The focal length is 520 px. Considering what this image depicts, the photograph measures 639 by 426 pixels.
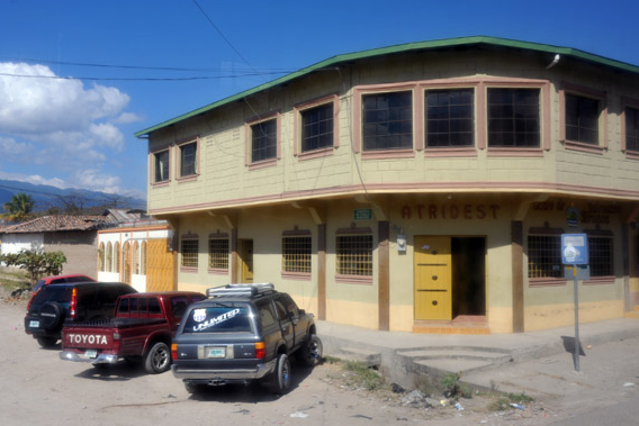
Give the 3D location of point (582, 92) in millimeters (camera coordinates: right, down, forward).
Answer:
(6837, -3134, 13638)

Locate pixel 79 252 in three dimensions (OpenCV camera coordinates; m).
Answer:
(-14.68, 2.41, 31.95)

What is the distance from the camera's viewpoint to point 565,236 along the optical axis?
10172 mm

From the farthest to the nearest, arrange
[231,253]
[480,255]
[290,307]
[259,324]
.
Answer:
[231,253], [480,255], [290,307], [259,324]

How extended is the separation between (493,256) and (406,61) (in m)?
5.43

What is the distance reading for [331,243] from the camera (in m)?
15.4

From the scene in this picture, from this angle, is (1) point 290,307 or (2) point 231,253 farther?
(2) point 231,253

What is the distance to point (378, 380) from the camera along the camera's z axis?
1030 centimetres

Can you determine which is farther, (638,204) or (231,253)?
(231,253)

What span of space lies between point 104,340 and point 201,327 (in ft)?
8.26

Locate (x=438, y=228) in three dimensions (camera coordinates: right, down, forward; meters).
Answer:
(3.06, 0.41, 13.52)

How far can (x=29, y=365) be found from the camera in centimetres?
1148

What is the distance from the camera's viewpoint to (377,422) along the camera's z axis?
769 centimetres

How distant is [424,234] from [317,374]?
4831mm

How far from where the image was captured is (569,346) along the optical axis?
12.0 meters

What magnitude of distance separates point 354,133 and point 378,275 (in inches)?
149

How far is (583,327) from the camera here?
13883 millimetres

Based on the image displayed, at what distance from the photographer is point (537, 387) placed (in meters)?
9.24

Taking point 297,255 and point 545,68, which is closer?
point 545,68

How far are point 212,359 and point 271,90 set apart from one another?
32.9ft

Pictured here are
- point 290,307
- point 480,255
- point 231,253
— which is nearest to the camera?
point 290,307

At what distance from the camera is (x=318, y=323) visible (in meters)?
15.1

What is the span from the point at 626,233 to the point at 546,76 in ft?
20.1
